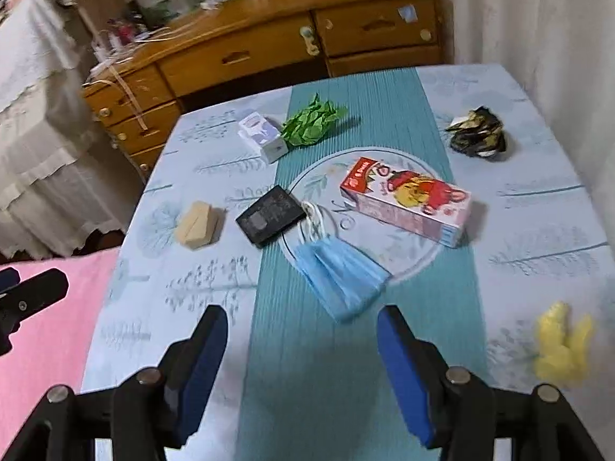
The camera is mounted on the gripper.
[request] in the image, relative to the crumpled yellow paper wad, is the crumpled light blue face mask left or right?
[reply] left
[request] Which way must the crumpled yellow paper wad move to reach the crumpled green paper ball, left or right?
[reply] left
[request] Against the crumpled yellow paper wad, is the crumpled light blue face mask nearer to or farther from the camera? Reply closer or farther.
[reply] farther
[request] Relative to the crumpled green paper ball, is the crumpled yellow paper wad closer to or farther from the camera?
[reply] closer
